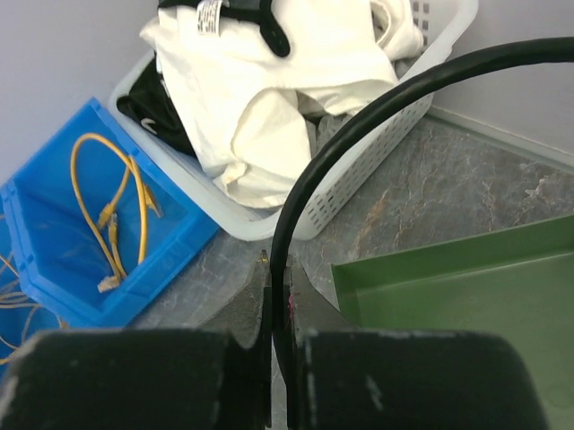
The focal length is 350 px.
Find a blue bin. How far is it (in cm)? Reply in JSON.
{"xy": [63, 264], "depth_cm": 34.9}
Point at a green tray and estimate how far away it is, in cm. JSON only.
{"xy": [503, 282], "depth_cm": 25.4}
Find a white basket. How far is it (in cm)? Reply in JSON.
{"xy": [443, 20], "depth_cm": 28.2}
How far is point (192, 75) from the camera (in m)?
0.314
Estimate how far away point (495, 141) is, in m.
0.322
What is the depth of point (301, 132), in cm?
29.5
